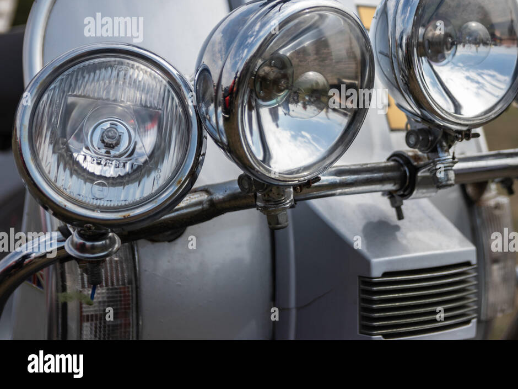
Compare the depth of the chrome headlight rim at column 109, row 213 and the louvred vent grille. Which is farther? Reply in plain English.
That would be the louvred vent grille.
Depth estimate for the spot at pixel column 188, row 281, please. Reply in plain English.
Approximately 90 centimeters.
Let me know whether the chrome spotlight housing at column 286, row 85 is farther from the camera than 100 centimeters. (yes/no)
No
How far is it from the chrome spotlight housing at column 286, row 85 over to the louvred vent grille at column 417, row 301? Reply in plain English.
Estimated: 23 centimeters.
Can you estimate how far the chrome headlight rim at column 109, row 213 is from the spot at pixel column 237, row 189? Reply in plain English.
About 11 centimeters, straight-line.
